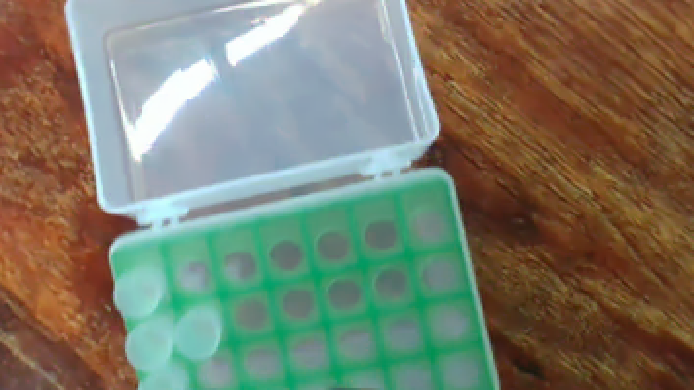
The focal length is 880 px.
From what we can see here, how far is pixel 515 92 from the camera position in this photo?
0.438m

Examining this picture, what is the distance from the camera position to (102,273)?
440mm

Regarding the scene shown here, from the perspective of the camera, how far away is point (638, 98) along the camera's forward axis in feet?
1.443

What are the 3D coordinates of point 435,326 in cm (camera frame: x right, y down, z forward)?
(3.1, 4.6, 31.2)

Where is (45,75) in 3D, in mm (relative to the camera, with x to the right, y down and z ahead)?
(-151, -60, 431)

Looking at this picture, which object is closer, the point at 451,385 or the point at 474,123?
the point at 451,385

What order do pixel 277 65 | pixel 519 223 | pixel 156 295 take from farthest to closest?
pixel 519 223, pixel 277 65, pixel 156 295

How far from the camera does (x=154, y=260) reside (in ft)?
1.003

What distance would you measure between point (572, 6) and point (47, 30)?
259 mm

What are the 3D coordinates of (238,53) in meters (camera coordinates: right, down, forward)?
(-0.051, -0.067, 0.413)

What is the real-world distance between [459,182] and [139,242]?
0.188 meters

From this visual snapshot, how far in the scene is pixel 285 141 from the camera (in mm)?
418

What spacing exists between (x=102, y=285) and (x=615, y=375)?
0.260 metres

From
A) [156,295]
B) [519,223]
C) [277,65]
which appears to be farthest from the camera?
[519,223]

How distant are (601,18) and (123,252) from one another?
26.2 cm

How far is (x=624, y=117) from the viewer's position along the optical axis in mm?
441

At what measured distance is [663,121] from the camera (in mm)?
441

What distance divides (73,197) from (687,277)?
0.307 metres

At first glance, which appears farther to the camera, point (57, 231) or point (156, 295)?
point (57, 231)

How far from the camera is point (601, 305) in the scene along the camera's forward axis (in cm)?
44.8

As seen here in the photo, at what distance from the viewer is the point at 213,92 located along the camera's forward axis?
0.415m

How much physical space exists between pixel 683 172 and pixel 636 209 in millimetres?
29

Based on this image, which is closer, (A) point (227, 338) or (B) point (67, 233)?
(A) point (227, 338)
